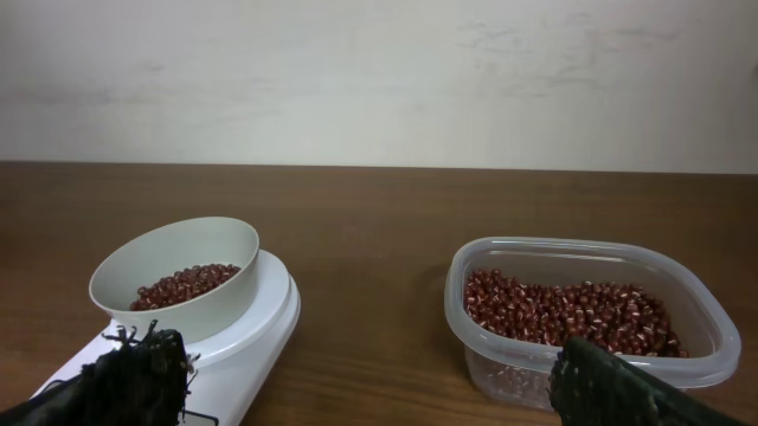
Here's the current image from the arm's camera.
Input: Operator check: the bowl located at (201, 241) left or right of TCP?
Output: From what I can see, left.
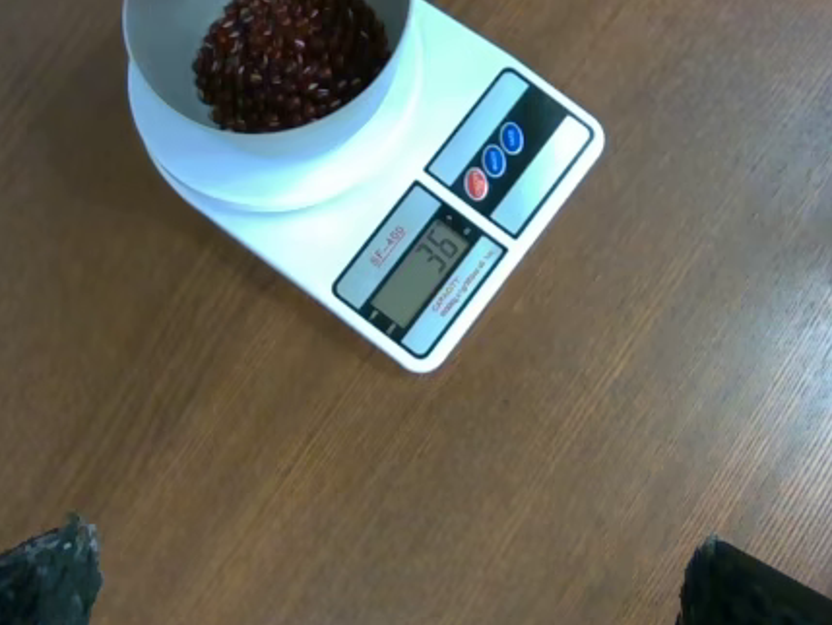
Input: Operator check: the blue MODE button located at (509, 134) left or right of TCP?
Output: From what I can see, right.
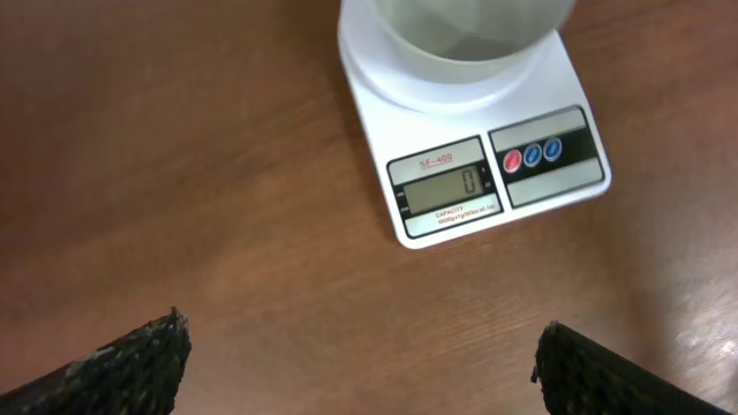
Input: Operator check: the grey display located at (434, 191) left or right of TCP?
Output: From what I can see, right.
